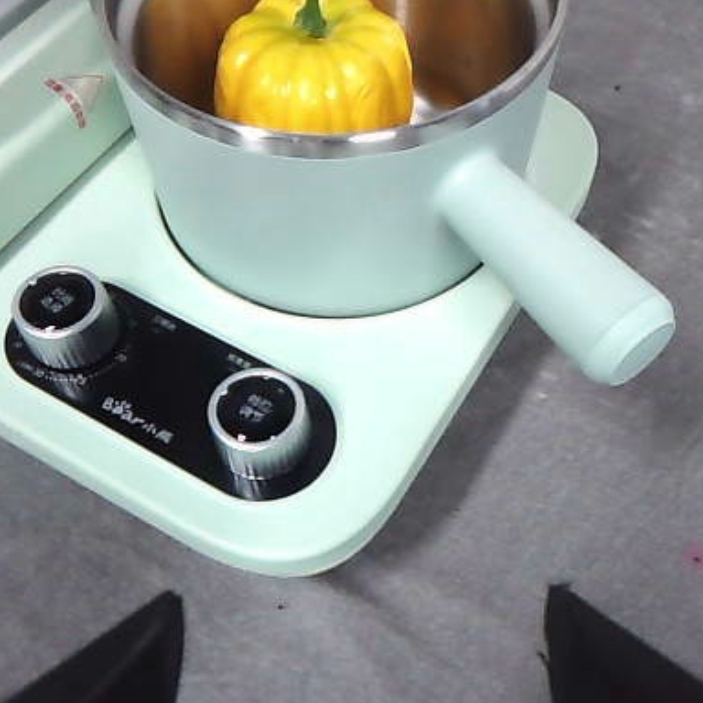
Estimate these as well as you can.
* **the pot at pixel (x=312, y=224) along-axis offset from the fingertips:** 16.9 centimeters.
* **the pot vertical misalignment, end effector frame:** 3.4 centimeters up.
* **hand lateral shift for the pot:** 1.6 centimeters to the left.
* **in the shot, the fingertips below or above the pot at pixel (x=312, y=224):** Below.
